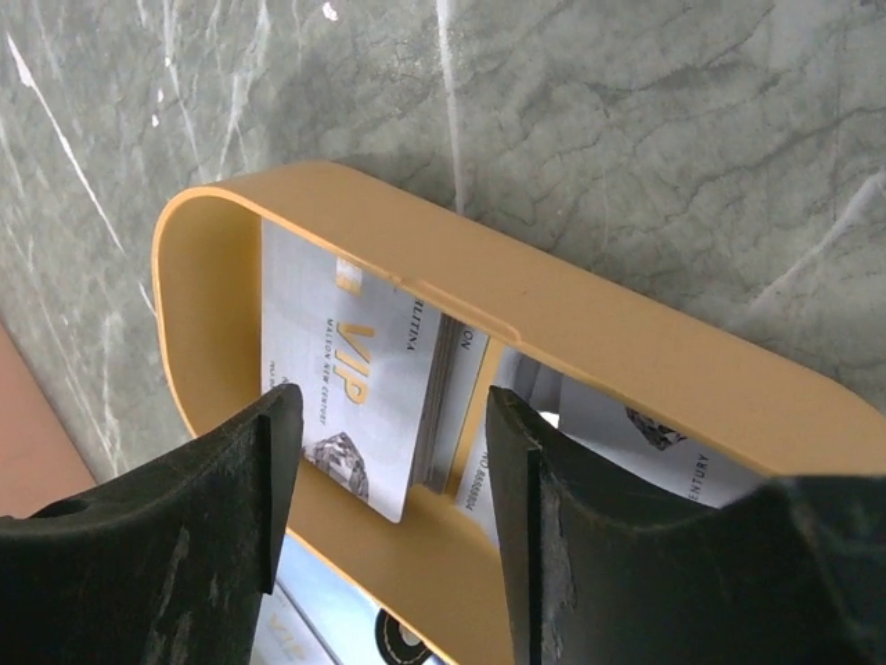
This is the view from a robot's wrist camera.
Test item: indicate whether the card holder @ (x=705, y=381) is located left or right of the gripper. Right
